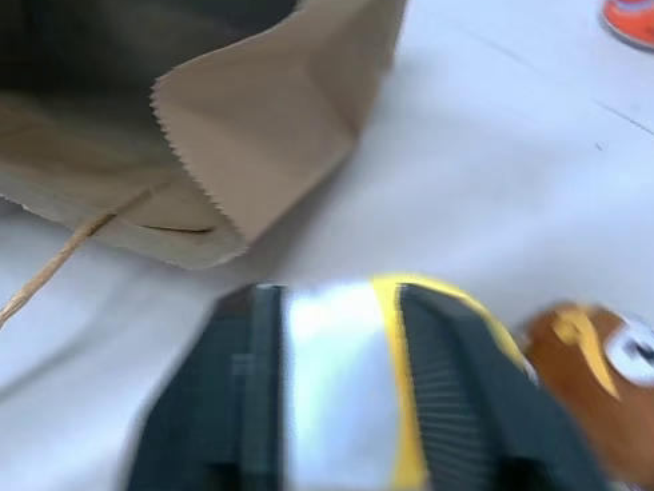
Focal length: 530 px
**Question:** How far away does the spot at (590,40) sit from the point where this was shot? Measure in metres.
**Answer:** Maybe 0.352 metres.

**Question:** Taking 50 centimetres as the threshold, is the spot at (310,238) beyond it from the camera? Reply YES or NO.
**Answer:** NO.

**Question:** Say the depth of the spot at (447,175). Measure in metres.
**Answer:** 0.266 metres.

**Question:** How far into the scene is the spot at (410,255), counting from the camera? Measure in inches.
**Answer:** Roughly 9.2 inches.

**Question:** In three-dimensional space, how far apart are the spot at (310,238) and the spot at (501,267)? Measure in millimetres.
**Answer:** That's roughly 83 millimetres.

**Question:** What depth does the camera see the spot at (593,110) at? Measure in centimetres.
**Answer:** Maybe 30.7 centimetres.

